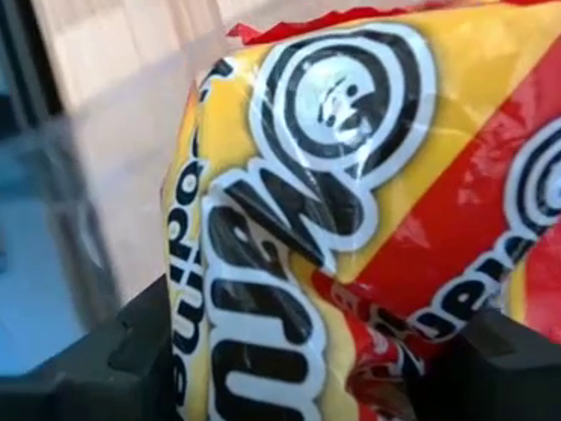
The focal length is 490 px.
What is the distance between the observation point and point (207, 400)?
65 millimetres

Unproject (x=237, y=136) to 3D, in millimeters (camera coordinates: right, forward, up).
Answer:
(-6, 68, 10)

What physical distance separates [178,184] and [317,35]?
0.029m

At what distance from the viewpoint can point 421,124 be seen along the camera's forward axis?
2.48 inches

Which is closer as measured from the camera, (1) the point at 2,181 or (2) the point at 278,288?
(2) the point at 278,288

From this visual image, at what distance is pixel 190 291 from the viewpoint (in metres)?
0.068

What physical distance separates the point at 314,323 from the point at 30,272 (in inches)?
9.86

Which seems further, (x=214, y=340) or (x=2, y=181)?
(x=2, y=181)

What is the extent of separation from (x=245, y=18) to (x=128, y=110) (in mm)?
76

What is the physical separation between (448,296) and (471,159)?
1.9 centimetres

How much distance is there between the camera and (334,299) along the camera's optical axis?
68mm

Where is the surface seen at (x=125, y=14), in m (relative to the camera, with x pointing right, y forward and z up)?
(-0.081, 0.246, 0.102)

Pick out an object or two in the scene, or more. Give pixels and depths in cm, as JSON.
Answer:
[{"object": "yellow-and-red Maruchan noodle packet", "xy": [386, 178], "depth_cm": 6.4}]

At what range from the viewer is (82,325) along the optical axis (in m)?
0.264

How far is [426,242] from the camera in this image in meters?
0.066

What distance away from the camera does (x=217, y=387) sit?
6.4 centimetres

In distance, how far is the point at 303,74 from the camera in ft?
0.217
